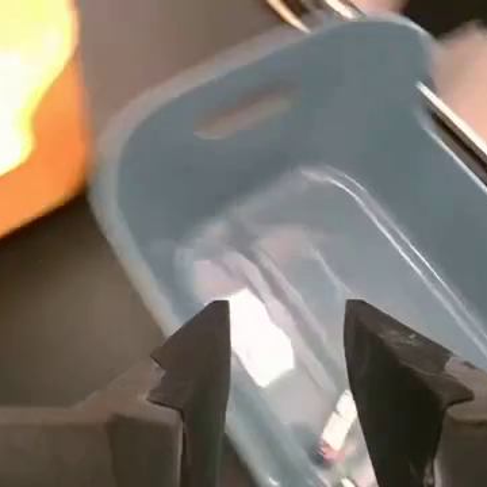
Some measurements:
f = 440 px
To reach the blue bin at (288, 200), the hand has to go right.
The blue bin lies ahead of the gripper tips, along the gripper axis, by 211 millimeters.
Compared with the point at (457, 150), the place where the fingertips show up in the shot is lower.
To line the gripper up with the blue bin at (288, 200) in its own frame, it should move 25 millimeters right and 25 millimeters down.
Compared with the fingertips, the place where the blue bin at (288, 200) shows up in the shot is higher.
